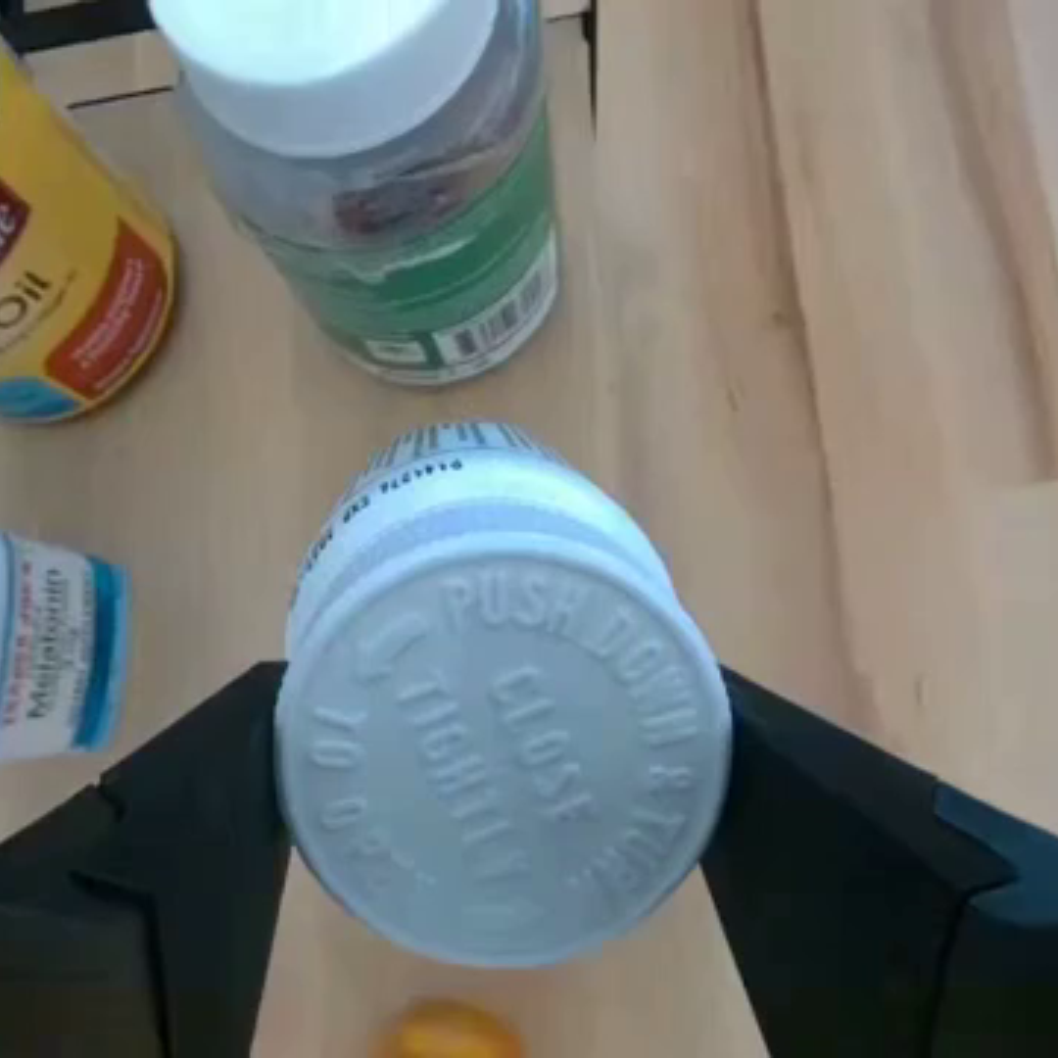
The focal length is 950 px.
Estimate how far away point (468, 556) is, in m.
0.081
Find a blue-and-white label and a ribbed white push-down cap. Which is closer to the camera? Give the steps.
Blue-and-white label: at (51, 653), depth ~ 20.4 cm
Ribbed white push-down cap: at (501, 733), depth ~ 8.3 cm
Depths: 8.3 < 20.4
Answer: ribbed white push-down cap
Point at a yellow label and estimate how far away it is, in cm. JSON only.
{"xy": [39, 260], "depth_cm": 19.3}
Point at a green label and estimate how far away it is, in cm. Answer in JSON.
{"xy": [439, 277], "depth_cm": 17.5}
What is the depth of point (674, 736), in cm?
8.4
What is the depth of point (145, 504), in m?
0.246
